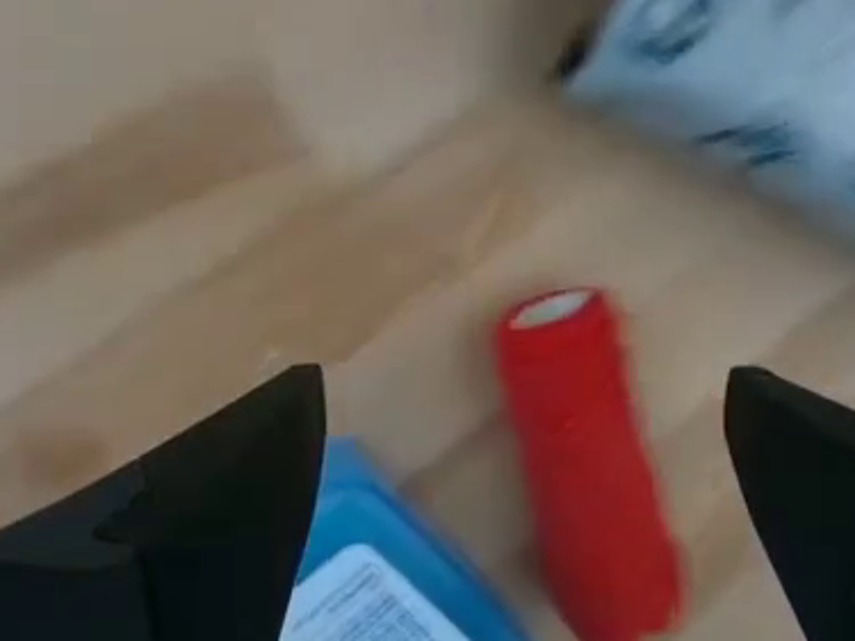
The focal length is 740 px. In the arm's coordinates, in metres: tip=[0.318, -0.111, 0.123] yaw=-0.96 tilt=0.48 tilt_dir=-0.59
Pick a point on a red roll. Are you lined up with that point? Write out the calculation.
Red roll: at (609, 555)
Spot straight below the gripper: (324, 272)
Error right in the image ~ 0.083 m
Error up in the image ~ -0.096 m
Image right, in the arm's axes = (cos(yaw), sin(yaw)) = (cos(-0.96), sin(-0.96)) = (0.574, -0.819)
Image up, in the arm's axes = (-sin(yaw), cos(yaw)) = (0.819, 0.574)
Move = error right * image right + error up * image up = 0.083 * (0.574, -0.819) + (-0.096) * (0.819, 0.574) = (-0.031, -0.123) m
Goal = tip + move = (0.318, -0.111) + (-0.031, -0.123) = (0.287, -0.234) m
Length of the move = sqrt((-0.031)**2 + (-0.123)**2) = 0.127 m
Lined up (within 0.02 m)? 0.127 >= 0.02, so no
